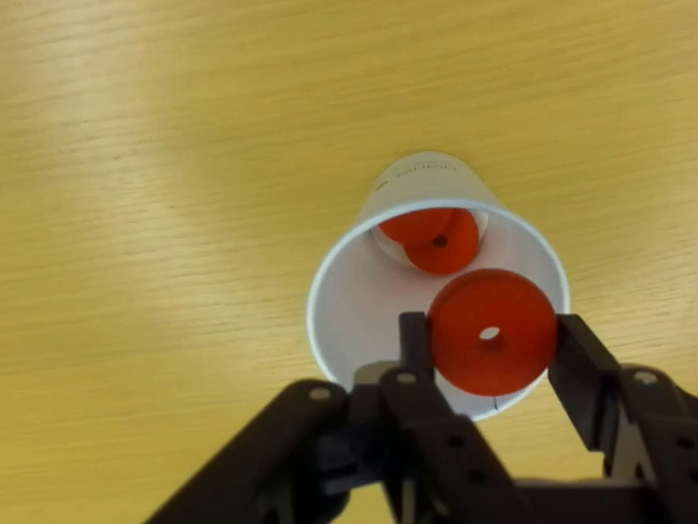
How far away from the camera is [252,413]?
0.364 m

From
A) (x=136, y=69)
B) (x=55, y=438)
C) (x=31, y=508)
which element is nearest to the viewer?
(x=136, y=69)

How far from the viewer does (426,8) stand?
0.827 feet

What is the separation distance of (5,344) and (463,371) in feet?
1.001

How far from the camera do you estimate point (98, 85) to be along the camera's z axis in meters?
0.282

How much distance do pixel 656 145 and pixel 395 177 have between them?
0.128 metres

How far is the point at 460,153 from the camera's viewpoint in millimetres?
278

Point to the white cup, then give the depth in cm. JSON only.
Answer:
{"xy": [353, 300], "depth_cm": 24.6}

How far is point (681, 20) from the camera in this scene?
24.3cm

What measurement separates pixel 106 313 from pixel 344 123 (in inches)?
6.95

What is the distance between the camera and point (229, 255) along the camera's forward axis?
1.035 ft

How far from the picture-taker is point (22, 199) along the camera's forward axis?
1.024 ft

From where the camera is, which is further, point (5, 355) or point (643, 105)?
point (5, 355)

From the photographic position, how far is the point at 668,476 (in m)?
0.085

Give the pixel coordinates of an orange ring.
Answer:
(487, 371)

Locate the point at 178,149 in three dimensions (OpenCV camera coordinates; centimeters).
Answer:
(-8.4, -5.5, 29.2)

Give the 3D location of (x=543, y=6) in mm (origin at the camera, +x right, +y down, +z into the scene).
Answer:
(84, -110, 246)

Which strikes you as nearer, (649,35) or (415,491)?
(415,491)

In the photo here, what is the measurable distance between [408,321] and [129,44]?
199 mm
